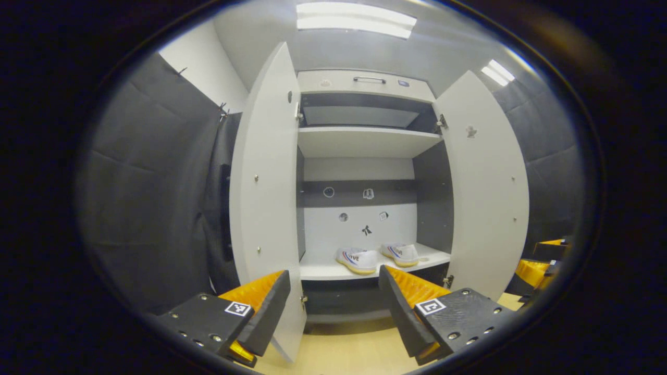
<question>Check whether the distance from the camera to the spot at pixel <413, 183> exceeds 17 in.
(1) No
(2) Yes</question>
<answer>2</answer>
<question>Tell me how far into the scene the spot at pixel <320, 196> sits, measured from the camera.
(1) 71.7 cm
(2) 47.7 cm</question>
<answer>1</answer>
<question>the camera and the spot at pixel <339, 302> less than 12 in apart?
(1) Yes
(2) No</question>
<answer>2</answer>
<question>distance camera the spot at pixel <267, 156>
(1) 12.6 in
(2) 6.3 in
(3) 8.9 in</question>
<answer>3</answer>
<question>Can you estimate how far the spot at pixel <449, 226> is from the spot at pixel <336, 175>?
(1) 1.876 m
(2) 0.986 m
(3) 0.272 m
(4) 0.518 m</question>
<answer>4</answer>
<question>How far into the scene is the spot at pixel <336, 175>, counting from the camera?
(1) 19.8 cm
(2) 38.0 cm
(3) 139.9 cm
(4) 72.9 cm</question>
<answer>4</answer>
